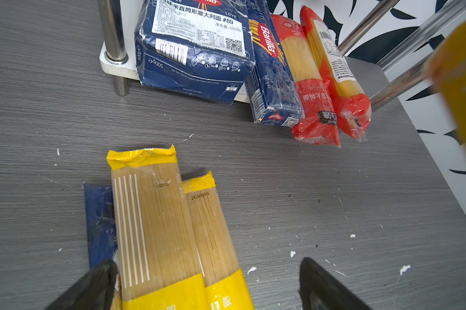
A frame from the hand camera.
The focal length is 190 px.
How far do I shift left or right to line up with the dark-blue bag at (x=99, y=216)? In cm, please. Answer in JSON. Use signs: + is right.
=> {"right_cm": -12}
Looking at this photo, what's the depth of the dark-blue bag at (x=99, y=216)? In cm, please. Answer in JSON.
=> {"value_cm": 22}
